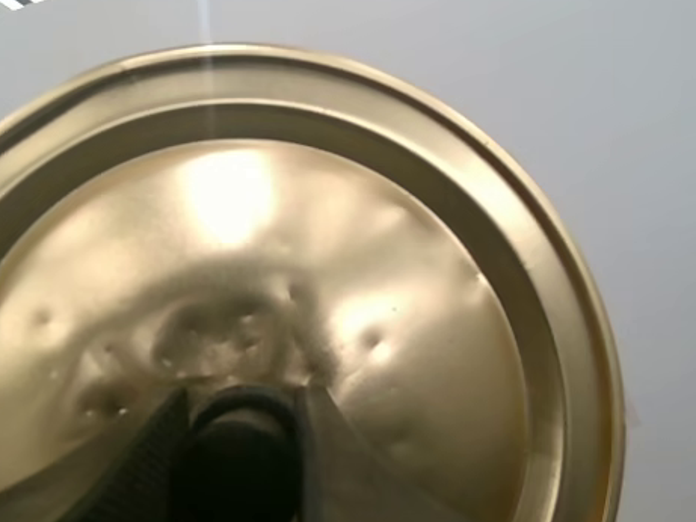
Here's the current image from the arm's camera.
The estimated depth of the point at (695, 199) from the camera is 11.7 inches.
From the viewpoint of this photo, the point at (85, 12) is 10.8 inches away.
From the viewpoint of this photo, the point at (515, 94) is 11.7 inches away.
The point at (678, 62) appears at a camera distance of 12.1 inches.
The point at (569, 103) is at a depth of 11.8 inches.
